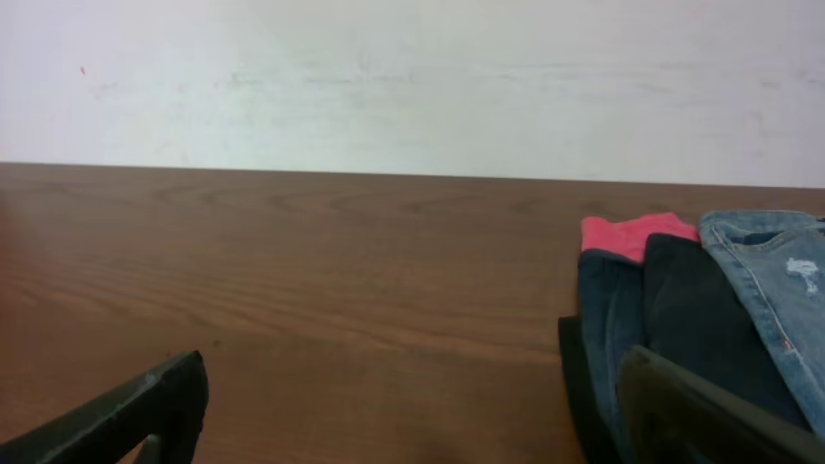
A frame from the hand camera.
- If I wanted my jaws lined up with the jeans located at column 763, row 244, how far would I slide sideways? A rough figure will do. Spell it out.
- Three hundred five millimetres to the right
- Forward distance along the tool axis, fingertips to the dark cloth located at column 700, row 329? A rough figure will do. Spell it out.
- One hundred fifty-four millimetres
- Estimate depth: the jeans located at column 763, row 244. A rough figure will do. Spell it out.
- Three hundred fifty-eight millimetres
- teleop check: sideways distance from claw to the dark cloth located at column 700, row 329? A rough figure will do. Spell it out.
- One hundred ninety-four millimetres to the right
